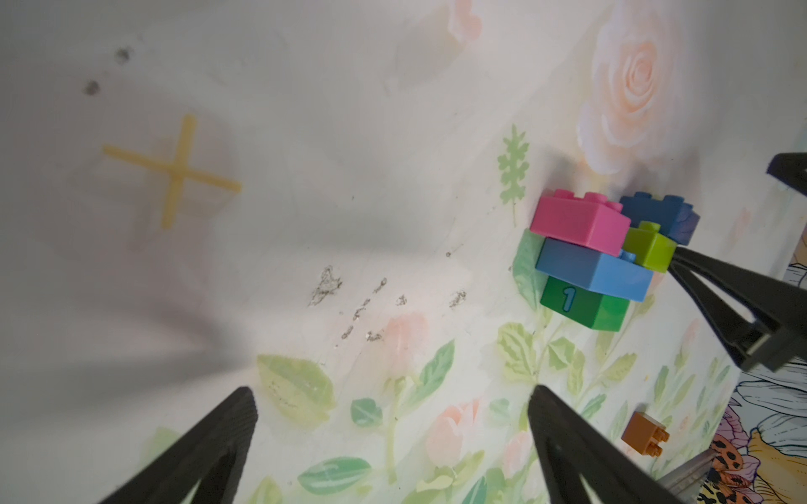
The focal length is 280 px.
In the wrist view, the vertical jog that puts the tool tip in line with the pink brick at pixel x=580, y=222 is 3 cm up.
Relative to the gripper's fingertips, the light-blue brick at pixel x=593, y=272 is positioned 10 cm to the right, 1 cm up and 6 cm forward.
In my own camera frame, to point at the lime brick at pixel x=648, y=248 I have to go up.
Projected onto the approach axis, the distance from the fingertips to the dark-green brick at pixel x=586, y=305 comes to 6 cm.
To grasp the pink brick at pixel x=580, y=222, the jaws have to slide right.
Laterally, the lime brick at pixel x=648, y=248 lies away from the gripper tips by 14 cm to the right.
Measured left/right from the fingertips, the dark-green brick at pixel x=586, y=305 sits 11 cm to the right.
